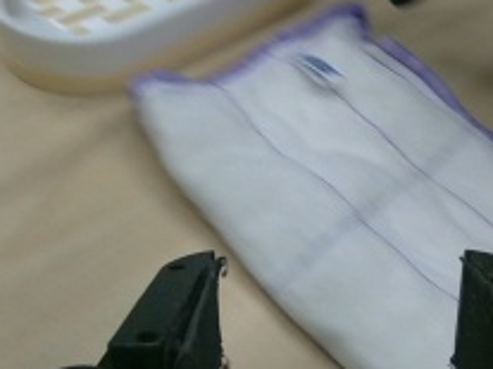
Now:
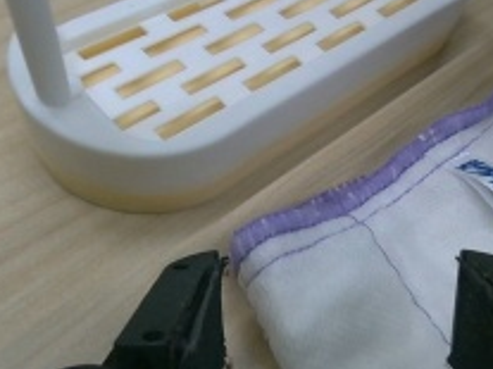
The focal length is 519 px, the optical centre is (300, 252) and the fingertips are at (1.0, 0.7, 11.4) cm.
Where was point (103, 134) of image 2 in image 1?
[49, 29]
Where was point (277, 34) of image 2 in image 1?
out of view
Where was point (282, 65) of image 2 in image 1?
out of view
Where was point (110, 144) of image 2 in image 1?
[54, 33]
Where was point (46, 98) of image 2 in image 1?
[11, 12]
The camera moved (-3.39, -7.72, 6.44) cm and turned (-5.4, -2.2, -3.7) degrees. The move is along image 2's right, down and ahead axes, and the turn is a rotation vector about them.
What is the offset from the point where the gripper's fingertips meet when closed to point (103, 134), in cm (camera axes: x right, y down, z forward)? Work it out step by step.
Match in image 1: (49, 29)
Lens distortion: small
Without the rotation = (49, 29) rotated by (5.4, 2.2, 3.7) degrees = (79, -43)
Parallax in y = -43 - 134 = -177 px
Pixels from centre = -43 - 252 = -295 px
Depth = (focal length × move down - pixels from centre × move ahead) / parallax = (519 × (-7.72) - (-295) × 6.44) / (-177) = (-4006.68 - (-1899.8)) / (-177) = -2106.88 / (-177) = 11.9 cm
Right of the camera = (x - centre x) × depth / focal length = (103 - 300) × 11.9 / 519 = -4.5 cm
Down from the camera = (y - centre y) × depth / focal length = (134 - 252) × 11.9 / 519 = -2.7 cm
From the fingertips = (right, down, depth) - fingertips = (-4.5, -2.7, 11.9) - (1.0, 0.7, 11.4) = (-5.5, -3.4, 0.5) cm
Between the fingers? no
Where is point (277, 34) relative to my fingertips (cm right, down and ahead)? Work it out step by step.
Match in image 1: out of view, so can't triangulate
Estimated depth ≈ 16.4 cm
Right of the camera = (x - centre x) × depth / focal length = (277 - 300) × 16.4 / 519 = -0.7 cm
Down from the camera = (y - centre y) × depth / focal length = (34 - 252) × 16.4 / 519 = -6.9 cm
From the fingertips = (right, down, depth) - fingertips = (-0.7, -6.9, 16.4) - (1.0, 0.7, 11.4) = (-1.7, -7.6, 5.0) cm
Between the fingers? no
